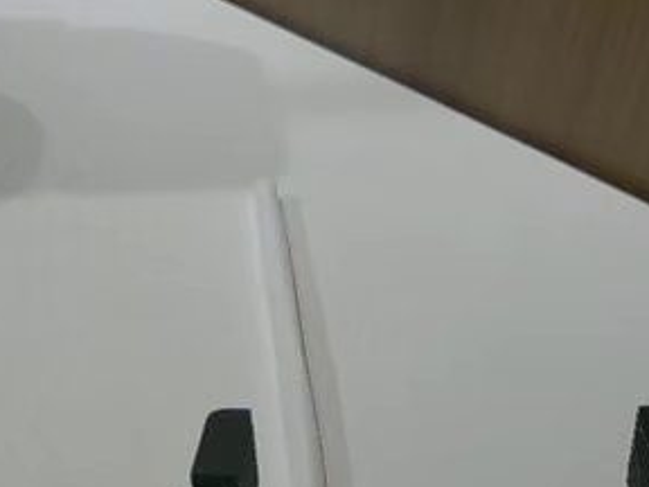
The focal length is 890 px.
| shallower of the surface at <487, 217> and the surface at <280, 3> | The surface at <487, 217> |
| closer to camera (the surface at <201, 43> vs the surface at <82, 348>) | The surface at <82, 348> |
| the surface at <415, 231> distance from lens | 307 mm |
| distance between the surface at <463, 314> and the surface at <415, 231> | 38 mm |
